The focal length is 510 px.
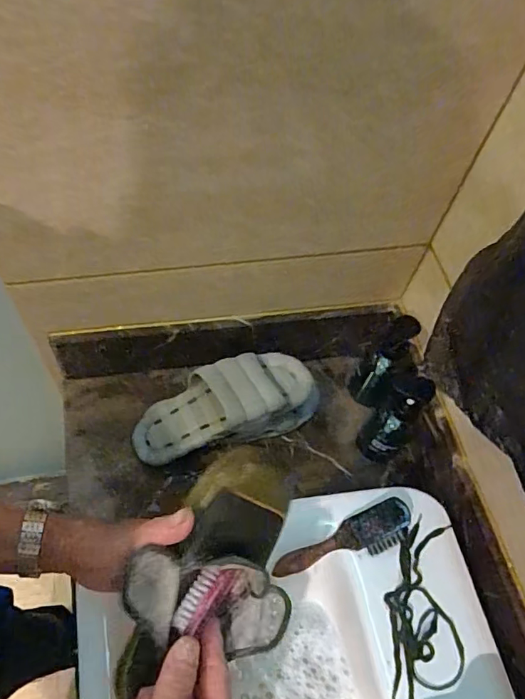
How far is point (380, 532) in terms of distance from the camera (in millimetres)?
592

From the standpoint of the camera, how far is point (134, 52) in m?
0.49

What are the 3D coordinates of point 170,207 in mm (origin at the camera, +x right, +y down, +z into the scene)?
(-114, -167, 630)

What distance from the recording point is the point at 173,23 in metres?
0.47

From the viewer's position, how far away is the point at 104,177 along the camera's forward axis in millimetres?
584

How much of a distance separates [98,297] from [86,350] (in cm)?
9.8

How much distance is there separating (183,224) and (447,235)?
37.4 centimetres

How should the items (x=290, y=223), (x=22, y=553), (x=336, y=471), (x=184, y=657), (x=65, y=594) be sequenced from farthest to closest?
(x=65, y=594), (x=336, y=471), (x=290, y=223), (x=22, y=553), (x=184, y=657)

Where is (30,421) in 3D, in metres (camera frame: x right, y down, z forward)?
(-0.378, 0.120, 0.790)

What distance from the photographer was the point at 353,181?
2.130 ft

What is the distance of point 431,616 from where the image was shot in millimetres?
556

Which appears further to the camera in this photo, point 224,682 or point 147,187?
point 147,187

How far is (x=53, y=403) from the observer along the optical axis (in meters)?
0.78

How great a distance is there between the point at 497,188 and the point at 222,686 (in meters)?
0.67

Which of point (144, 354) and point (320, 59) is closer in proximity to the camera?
point (320, 59)

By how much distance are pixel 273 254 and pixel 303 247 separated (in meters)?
0.04

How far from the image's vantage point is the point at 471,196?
712mm

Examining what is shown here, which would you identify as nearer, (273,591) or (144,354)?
(273,591)

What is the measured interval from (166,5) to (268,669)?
2.289 ft

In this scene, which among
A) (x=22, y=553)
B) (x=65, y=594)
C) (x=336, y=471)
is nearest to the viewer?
(x=22, y=553)

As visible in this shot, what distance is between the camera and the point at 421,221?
0.73 m

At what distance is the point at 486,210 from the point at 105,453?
641 mm

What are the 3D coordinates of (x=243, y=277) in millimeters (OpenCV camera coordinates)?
(-29, -97, 731)
